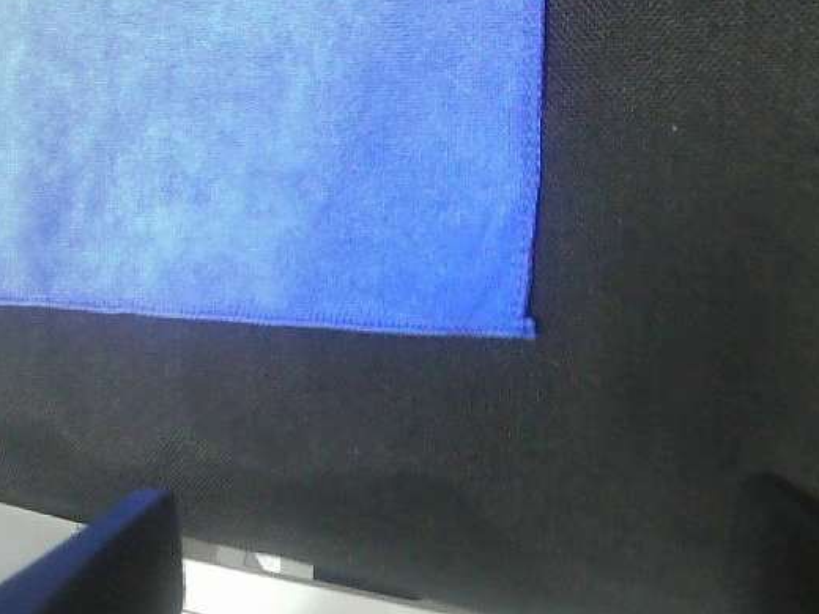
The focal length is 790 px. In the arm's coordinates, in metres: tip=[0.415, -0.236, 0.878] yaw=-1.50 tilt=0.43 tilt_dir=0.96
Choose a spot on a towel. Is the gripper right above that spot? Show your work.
Towel: at (266, 155)
Spot straight below the gripper: (579, 402)
Error right in the image: about -0.108 m
Error up in the image: about 0.078 m
Image right, in the arm's axes = (cos(yaw), sin(yaw)) = (cos(-1.50), sin(-1.50)) = (0.071, -0.997)
Image up, in the arm's axes = (-sin(yaw), cos(yaw)) = (0.997, 0.071)
Move = error right * image right + error up * image up = -0.108 * (0.071, -0.997) + 0.078 * (0.997, 0.071) = (0.070, 0.113) m
Goal = tip + move = (0.415, -0.236) + (0.070, 0.113) = (0.485, -0.123) m
Distance to move = sqrt(0.070^2 + 0.113^2) = 0.133 m
Lined up (within 0.02 m)? 0.133 >= 0.02, so no
